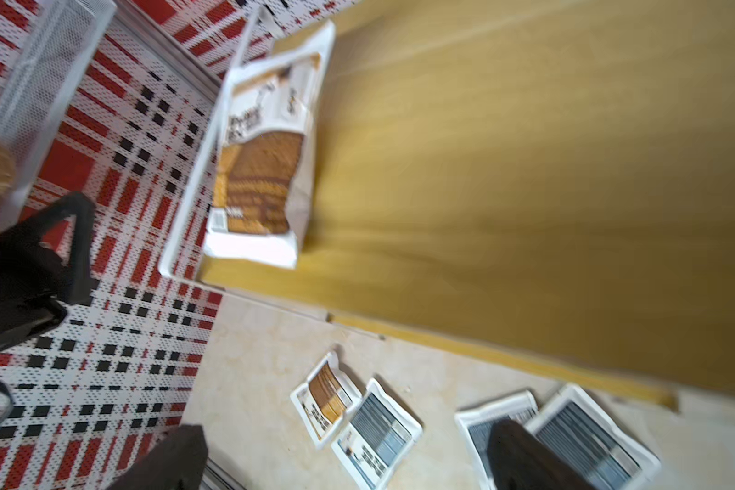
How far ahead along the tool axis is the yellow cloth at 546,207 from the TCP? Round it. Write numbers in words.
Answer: five centimetres
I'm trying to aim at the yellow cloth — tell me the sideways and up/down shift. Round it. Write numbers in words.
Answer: eight centimetres right; six centimetres up
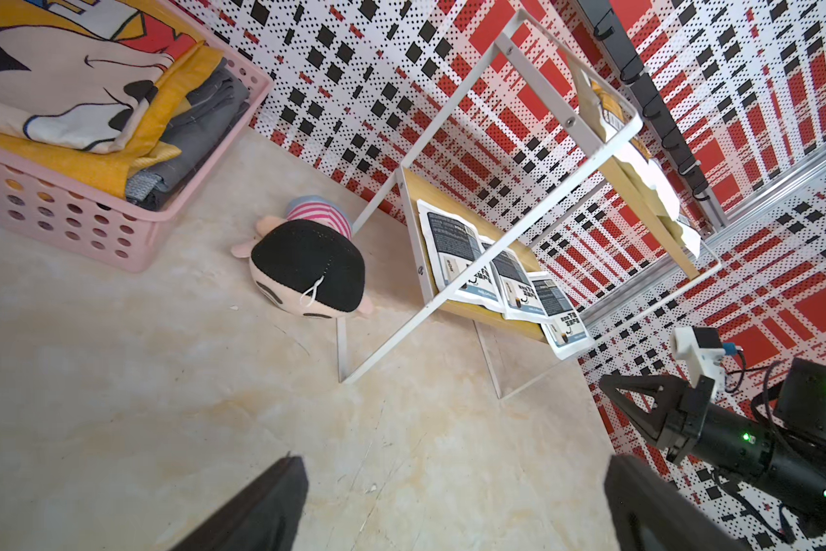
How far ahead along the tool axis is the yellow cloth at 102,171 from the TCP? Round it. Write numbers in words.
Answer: nineteen centimetres
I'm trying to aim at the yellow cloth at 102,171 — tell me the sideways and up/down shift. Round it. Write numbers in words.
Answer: twenty-six centimetres left; five centimetres up
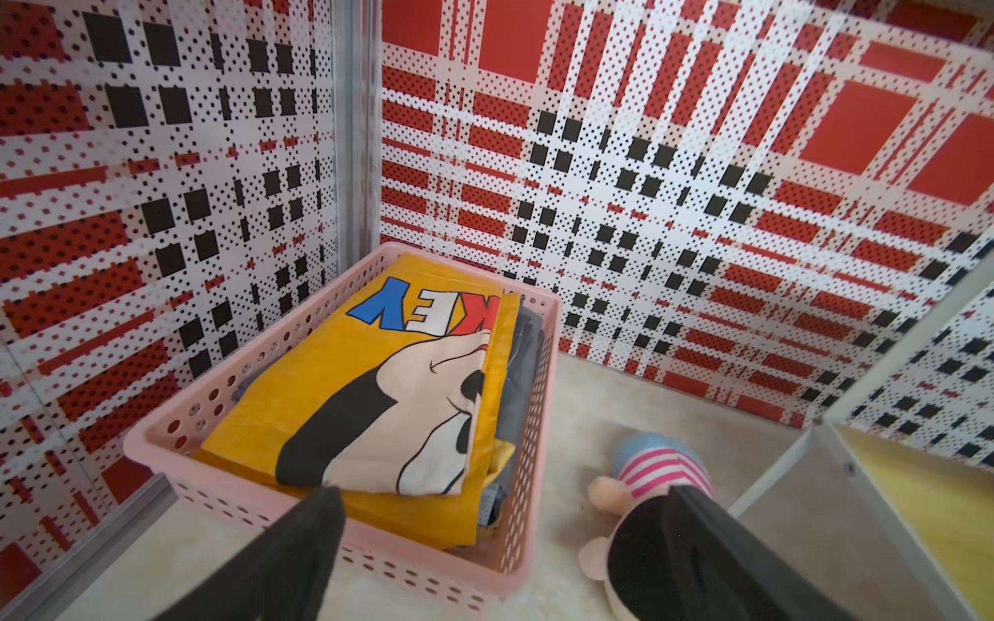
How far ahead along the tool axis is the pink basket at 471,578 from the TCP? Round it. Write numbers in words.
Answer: five centimetres
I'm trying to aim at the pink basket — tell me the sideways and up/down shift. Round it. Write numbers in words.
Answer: two centimetres left; twelve centimetres down
